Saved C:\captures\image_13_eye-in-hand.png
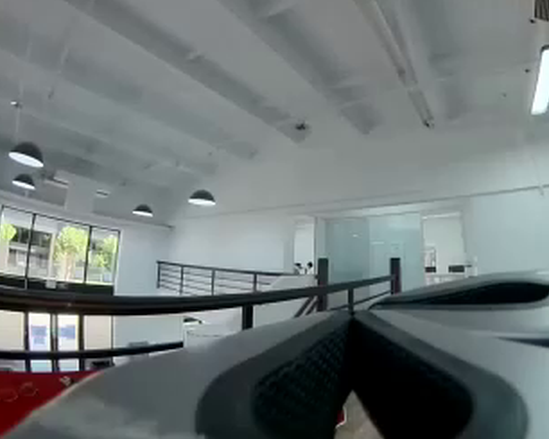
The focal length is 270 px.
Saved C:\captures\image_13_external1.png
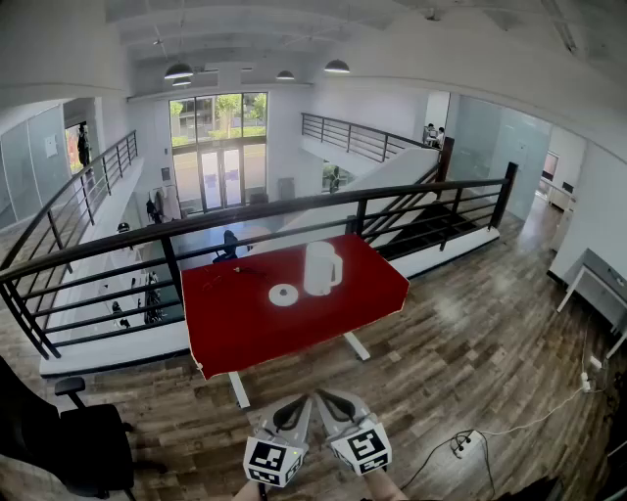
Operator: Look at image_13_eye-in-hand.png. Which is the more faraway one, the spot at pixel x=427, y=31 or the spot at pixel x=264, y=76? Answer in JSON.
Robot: {"result": "spot at pixel x=264, y=76"}
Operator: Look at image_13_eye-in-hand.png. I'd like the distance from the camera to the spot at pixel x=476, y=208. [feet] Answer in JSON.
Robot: {"result_ft": 11.3}
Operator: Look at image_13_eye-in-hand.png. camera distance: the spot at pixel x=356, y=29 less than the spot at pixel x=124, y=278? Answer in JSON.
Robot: {"result": true}
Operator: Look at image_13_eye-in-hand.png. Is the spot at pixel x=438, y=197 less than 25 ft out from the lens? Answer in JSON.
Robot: {"result": true}
